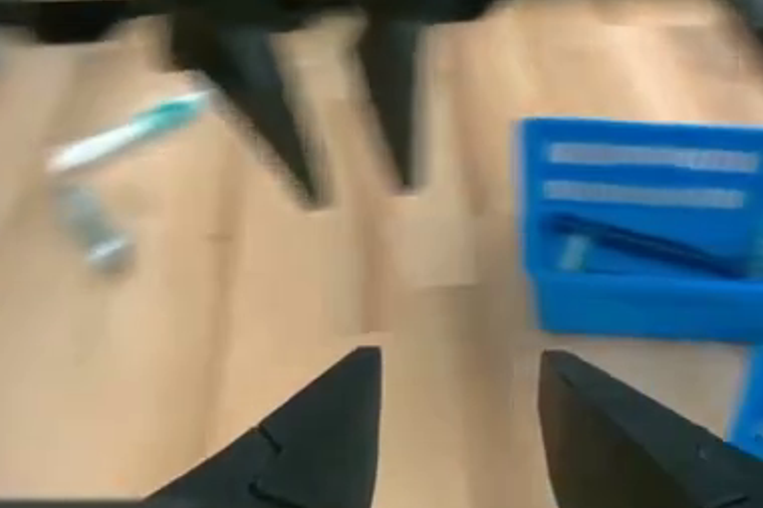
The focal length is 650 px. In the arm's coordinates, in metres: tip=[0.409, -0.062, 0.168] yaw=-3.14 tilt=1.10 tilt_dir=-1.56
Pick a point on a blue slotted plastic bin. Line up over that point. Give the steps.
Blue slotted plastic bin: pixel (719, 187)
Going straight down, the gripper lands: below the image
Gap right in the image ≈ 0.159 m
Gap up in the image ≈ 0.218 m
Image right, in the arm's axes = (cos(yaw), sin(yaw)) = (cos(-3.14), sin(-3.14)) = (-1.000, -0.002)
Image up, in the arm's axes = (-sin(yaw), cos(yaw)) = (0.002, -1.000)
Move = gap right * image right + gap up * image up = 0.159 * (-1.000, -0.002) + 0.218 * (0.002, -1.000) = (-0.159, -0.218) m
Target = tip + move = (0.409, -0.062) + (-0.159, -0.218) = (0.250, -0.280) m
Distance to move = sqrt((-0.159)^2 + (-0.218)^2) = 0.270 m
Lined up before the move (within 0.02 m)? 0.270 >= 0.02, so no
